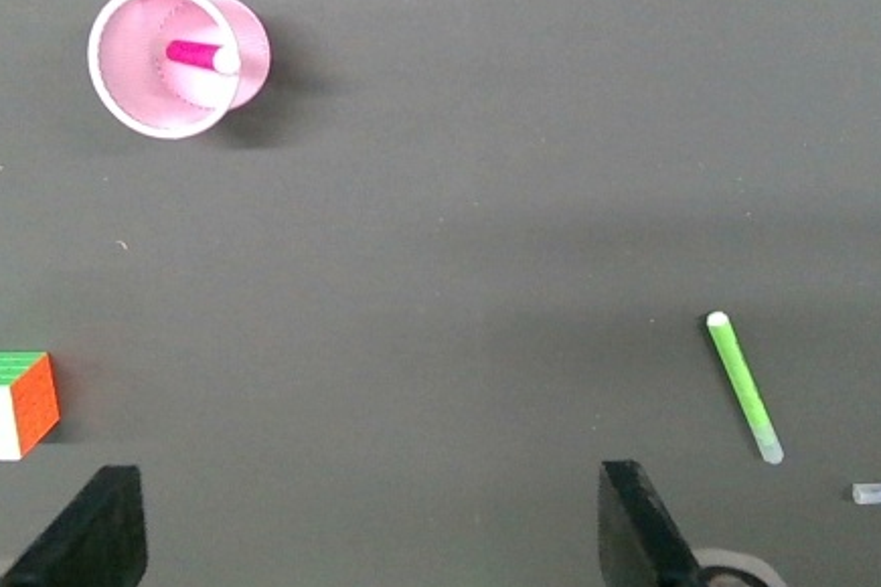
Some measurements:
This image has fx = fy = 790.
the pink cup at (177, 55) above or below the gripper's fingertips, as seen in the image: Above.
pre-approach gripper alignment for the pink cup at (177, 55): Left 14.5 centimetres; up 13.5 centimetres.
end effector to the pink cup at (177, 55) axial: 34.2 centimetres.
